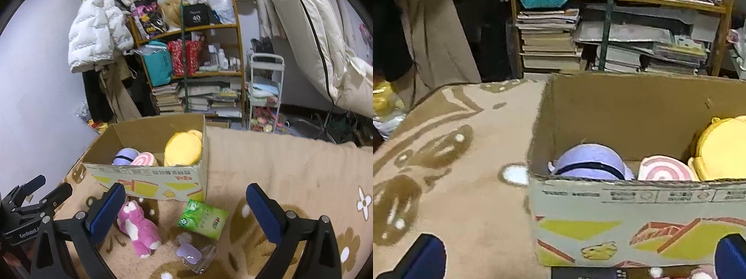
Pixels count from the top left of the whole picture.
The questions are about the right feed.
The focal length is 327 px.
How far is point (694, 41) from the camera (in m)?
1.022
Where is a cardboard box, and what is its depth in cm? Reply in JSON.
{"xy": [671, 222], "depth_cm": 22.1}
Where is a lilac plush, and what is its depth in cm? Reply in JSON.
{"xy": [592, 160], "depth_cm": 29.3}
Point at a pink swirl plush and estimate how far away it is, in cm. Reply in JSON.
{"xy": [665, 170], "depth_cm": 28.1}
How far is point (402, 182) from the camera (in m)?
0.346
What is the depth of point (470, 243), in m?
0.286
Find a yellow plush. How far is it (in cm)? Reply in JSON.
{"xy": [733, 147], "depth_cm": 30.4}
